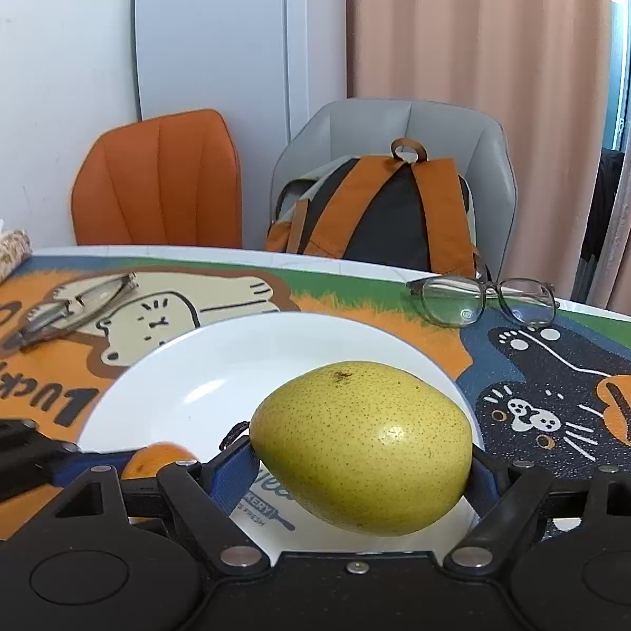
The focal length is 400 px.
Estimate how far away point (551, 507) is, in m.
0.080
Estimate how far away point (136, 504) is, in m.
0.074
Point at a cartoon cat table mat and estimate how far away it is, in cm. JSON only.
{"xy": [584, 422], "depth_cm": 23.2}
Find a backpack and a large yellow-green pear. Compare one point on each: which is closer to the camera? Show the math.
Backpack: at (389, 211), depth: about 60.1 cm
Large yellow-green pear: at (362, 449), depth: about 10.2 cm
Comparison: 10.2 < 60.1
Closer: large yellow-green pear
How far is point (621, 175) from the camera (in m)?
1.108
